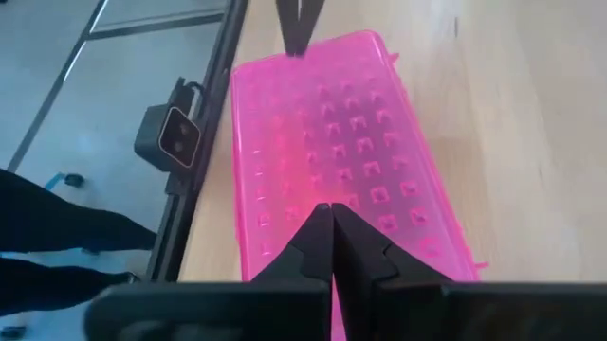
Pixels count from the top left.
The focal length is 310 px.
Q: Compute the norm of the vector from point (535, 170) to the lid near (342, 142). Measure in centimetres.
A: Around 14.9 centimetres.
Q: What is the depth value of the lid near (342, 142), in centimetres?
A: Maybe 19.3 centimetres.
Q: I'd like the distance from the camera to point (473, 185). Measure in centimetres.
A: About 22.6 centimetres.
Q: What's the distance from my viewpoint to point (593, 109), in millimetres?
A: Approximately 229 millimetres.
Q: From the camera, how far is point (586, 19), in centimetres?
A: Approximately 26.3 centimetres.
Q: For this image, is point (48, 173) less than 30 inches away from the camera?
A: Nope
